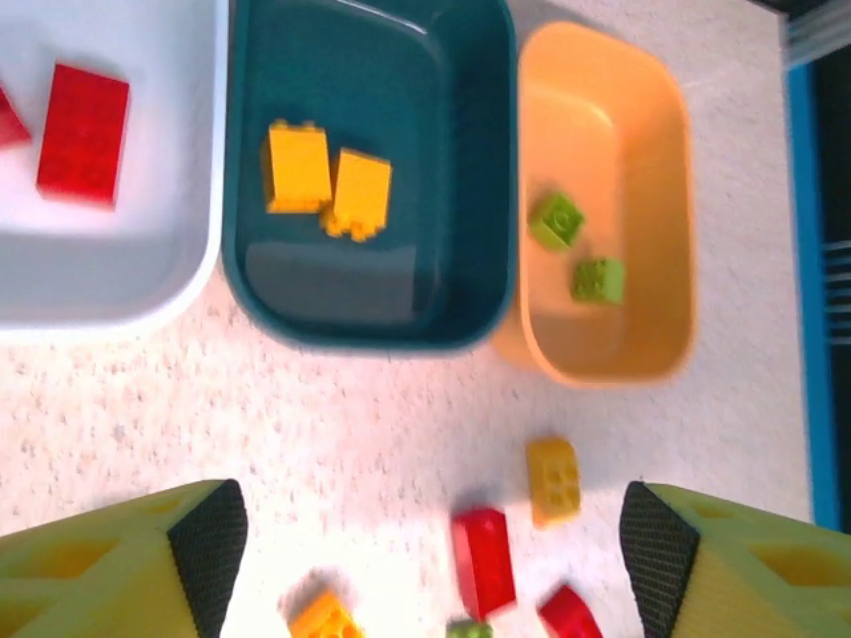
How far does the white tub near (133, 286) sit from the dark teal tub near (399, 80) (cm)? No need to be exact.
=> About 22 centimeters.
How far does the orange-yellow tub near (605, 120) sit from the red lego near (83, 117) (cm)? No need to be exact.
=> About 38 centimeters.
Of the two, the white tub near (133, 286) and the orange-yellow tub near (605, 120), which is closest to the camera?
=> The white tub.
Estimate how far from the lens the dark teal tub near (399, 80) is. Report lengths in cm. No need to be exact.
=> About 35 centimeters.
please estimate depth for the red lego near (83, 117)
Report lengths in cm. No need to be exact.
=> About 25 centimeters.
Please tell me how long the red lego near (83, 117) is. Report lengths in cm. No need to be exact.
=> About 6 centimeters.
